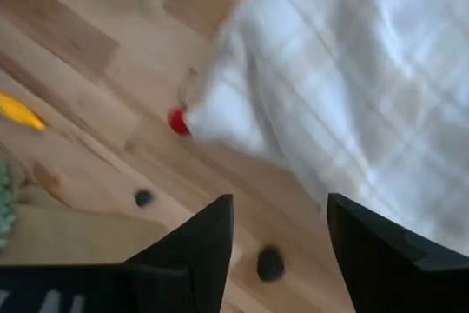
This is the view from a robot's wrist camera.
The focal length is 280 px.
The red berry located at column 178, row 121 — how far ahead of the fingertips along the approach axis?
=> approx. 0.121 m
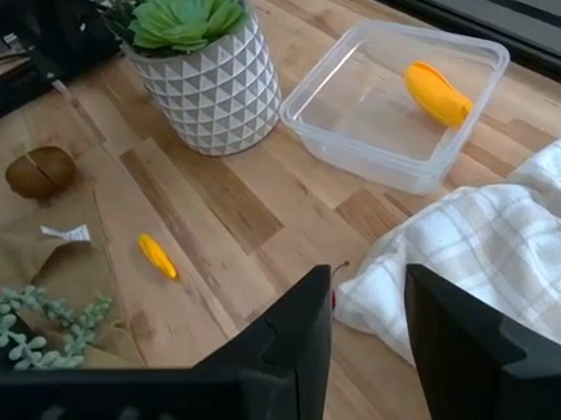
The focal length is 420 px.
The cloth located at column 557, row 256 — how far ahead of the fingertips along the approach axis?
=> approx. 0.176 m
